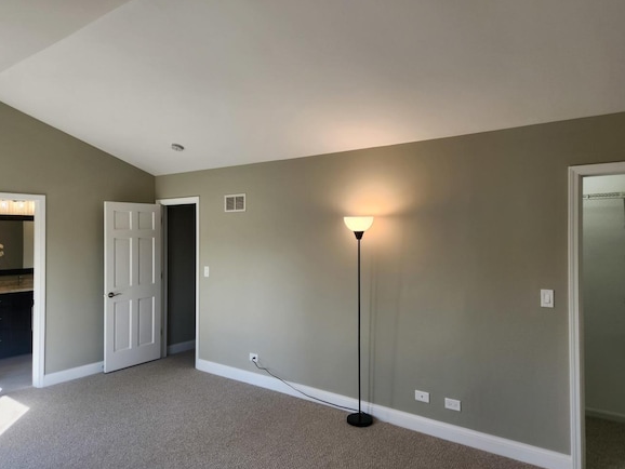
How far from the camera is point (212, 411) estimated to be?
3.66 metres

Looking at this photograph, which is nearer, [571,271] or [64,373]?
[571,271]

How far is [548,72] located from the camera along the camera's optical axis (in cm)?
237

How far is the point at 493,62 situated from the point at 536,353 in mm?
1979

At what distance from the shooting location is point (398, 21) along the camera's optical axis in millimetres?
2197

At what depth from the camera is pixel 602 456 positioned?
2.92 m

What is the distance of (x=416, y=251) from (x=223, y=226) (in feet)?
7.72

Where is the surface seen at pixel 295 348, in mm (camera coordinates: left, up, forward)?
(172, -1161, 4035)

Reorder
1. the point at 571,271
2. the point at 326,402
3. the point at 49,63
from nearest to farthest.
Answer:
the point at 571,271
the point at 49,63
the point at 326,402

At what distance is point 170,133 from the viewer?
4.05 metres

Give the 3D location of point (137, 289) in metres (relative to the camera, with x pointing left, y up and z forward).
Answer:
(2.19, -0.69, 4.94)

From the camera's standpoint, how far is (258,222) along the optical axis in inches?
171

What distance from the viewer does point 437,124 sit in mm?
3046

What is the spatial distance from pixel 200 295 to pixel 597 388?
417cm

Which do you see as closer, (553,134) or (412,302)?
(553,134)

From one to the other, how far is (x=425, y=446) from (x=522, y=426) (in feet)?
2.34

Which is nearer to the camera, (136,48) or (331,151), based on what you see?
(136,48)

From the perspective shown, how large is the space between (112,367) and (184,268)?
160 cm

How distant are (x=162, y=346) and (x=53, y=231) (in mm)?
1996

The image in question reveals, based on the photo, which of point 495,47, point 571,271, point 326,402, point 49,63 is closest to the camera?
point 495,47

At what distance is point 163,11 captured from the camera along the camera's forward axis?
2.41 meters

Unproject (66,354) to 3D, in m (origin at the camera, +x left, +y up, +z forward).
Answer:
(2.79, -1.37, 4.44)

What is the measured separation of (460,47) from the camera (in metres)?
2.29
